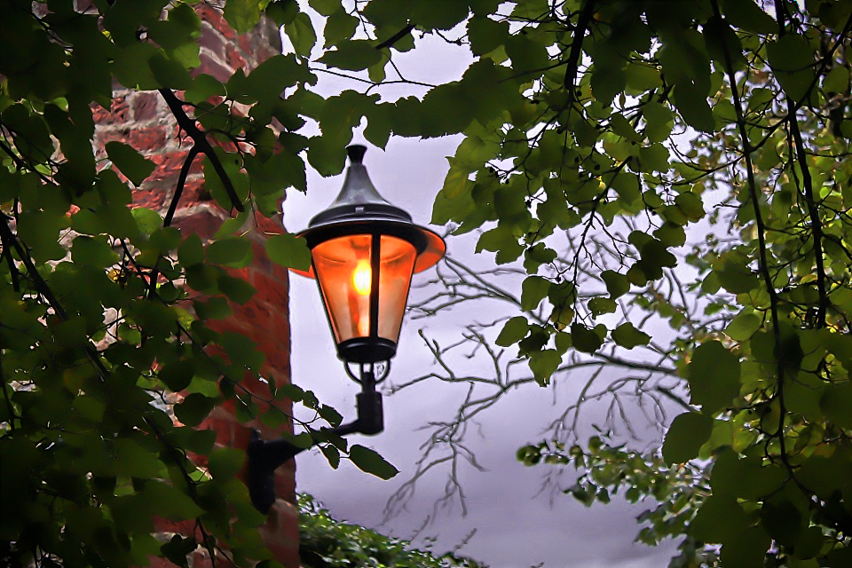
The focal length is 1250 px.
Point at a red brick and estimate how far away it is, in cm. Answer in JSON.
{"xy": [137, 138], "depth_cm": 311.3}
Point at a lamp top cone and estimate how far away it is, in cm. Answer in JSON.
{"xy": [369, 216], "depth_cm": 273.0}
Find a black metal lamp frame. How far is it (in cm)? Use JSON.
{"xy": [356, 350], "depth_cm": 276.2}
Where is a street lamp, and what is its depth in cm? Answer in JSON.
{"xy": [356, 302], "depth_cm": 275.9}
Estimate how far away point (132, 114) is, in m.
3.13
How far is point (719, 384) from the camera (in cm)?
156.8
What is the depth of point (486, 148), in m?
2.00
